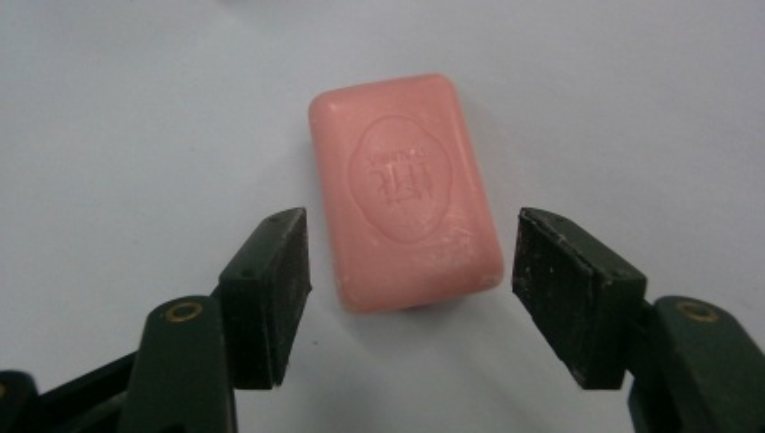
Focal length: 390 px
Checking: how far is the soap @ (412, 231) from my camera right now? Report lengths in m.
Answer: I'd say 0.118m.
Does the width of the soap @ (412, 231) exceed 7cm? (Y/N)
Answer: N
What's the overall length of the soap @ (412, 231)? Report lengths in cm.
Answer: About 7.3cm.
